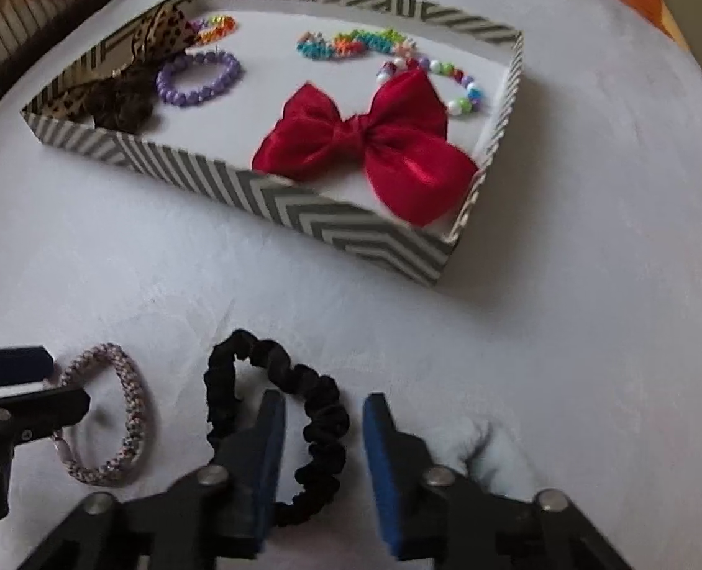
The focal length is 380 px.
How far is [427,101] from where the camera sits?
0.169m

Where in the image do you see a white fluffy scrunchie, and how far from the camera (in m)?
(492, 451), 0.097 m

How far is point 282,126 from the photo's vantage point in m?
0.188

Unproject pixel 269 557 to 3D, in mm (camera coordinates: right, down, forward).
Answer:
(-28, 100, 112)

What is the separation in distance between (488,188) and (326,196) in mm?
101

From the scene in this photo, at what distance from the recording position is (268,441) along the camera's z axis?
92mm

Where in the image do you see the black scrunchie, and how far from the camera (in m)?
[326, 420], 0.128 m

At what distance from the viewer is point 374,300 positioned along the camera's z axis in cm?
15.9

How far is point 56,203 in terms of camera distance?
0.188 m

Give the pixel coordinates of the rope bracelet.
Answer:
(112,414)

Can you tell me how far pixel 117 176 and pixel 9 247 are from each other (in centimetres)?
9.3

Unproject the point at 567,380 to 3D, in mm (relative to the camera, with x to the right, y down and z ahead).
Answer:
(97, 40, 145)

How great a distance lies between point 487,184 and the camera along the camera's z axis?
19.3cm

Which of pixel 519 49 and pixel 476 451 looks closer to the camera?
pixel 476 451

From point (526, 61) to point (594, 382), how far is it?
10.30 inches

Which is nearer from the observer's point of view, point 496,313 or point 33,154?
point 496,313

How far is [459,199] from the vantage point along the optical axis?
165 mm

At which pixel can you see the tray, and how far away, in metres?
(273, 190), 0.148 metres

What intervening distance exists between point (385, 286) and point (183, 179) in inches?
4.48

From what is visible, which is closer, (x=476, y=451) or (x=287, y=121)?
(x=476, y=451)

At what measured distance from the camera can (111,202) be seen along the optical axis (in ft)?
0.607
